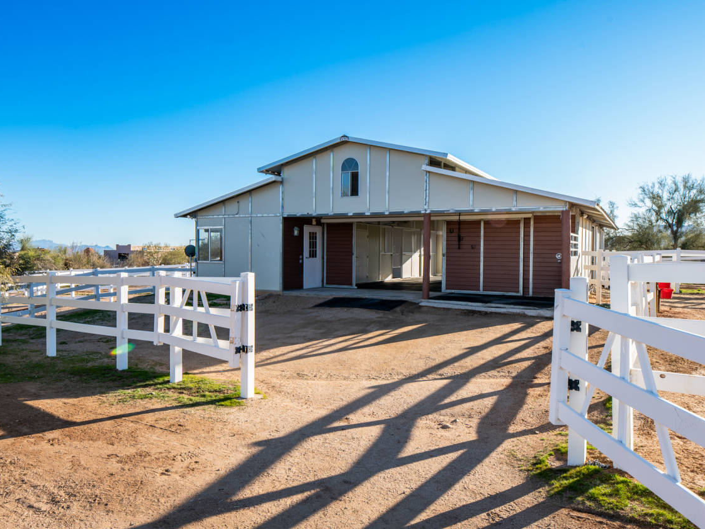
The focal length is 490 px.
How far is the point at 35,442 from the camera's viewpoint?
4.03m

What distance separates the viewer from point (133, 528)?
2.76 m

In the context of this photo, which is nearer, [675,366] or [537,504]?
[537,504]

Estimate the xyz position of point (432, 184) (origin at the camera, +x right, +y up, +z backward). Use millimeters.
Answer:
(2214, 2210, -13389)

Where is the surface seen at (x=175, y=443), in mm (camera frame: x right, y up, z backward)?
(-1437, -1448, -3998)

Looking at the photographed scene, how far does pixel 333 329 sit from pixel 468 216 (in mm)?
6470

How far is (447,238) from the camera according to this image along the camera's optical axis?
614 inches

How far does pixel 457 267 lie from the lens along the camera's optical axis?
1538cm

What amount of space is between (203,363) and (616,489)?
18.5 ft

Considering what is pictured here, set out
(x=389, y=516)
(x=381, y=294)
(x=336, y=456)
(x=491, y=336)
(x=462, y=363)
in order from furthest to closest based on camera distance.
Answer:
(x=381, y=294) → (x=491, y=336) → (x=462, y=363) → (x=336, y=456) → (x=389, y=516)

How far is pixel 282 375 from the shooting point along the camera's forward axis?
665cm

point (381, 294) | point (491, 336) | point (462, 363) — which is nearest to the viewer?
point (462, 363)

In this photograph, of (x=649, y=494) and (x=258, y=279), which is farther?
(x=258, y=279)

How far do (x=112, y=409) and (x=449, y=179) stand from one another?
10.4m

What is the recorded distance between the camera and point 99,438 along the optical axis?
162 inches

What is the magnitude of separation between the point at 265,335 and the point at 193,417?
18.0 ft

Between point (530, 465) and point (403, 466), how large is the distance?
36.7 inches

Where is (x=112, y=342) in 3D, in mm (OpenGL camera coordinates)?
(-4361, -1428, -9004)

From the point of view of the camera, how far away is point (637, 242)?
3087cm

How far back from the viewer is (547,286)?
14.0m

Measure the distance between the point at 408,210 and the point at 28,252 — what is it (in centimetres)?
2170

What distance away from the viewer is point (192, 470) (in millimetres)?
3499

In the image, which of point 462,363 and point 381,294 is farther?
point 381,294
